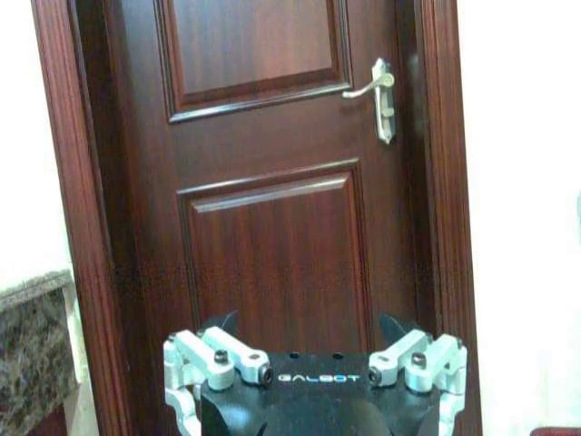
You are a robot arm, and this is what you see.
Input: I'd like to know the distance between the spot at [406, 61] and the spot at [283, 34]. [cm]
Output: I'd say 28.9 cm.
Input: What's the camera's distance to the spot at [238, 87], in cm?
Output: Approximately 71.6 cm.
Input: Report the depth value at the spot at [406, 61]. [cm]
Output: I'd say 66.7 cm.
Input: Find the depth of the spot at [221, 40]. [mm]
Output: About 710 mm from the camera.
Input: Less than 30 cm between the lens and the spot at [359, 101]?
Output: No.
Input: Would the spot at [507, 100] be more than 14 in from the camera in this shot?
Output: Yes.
